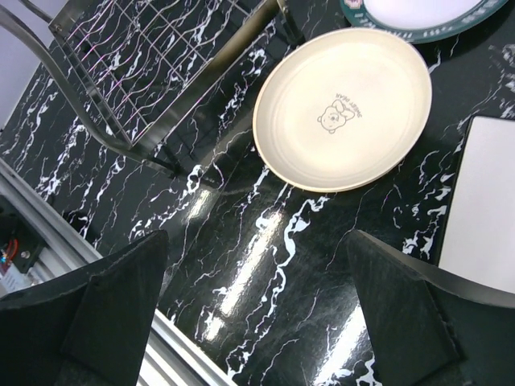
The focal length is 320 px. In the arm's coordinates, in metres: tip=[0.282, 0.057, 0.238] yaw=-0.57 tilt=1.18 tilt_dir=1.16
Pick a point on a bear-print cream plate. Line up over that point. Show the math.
Bear-print cream plate: at (344, 104)
Where the gripper would land: (334, 264)
Gap right in the picture ≈ 0.029 m
Gap up in the picture ≈ 0.183 m
Picture right, in the arm's axes = (cos(yaw), sin(yaw)) = (cos(-0.57), sin(-0.57)) = (0.842, -0.540)
Picture up, in the arm's axes = (-sin(yaw), cos(yaw)) = (0.540, 0.842)
Move = gap right * picture right + gap up * picture up = 0.029 * (0.842, -0.540) + 0.183 * (0.540, 0.842) = (0.123, 0.138) m
Goal = tip + move = (0.282, 0.057) + (0.123, 0.138) = (0.405, 0.195) m
Length of the move = sqrt(0.123^2 + 0.138^2) = 0.185 m
Lined up before the move (within 0.02 m)? 0.185 >= 0.02, so no
